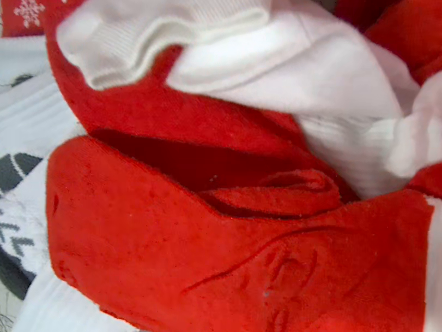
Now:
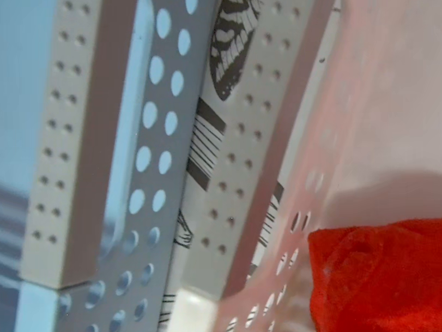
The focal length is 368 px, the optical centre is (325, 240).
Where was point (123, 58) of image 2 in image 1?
out of view
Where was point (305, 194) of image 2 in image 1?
out of view
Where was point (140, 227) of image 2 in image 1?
out of view
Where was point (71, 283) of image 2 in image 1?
out of view
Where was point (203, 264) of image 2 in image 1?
out of view
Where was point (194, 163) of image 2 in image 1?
out of view
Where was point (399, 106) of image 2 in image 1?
out of view
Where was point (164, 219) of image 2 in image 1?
out of view
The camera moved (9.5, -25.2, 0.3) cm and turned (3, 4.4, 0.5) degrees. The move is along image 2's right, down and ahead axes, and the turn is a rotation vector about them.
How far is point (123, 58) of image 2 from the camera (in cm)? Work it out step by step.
Match in image 1: out of view, so can't triangulate
Depth by eye ~ 9.4 cm
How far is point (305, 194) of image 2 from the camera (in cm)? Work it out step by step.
Match in image 1: out of view, so can't triangulate
Depth by eye ~ 12.6 cm
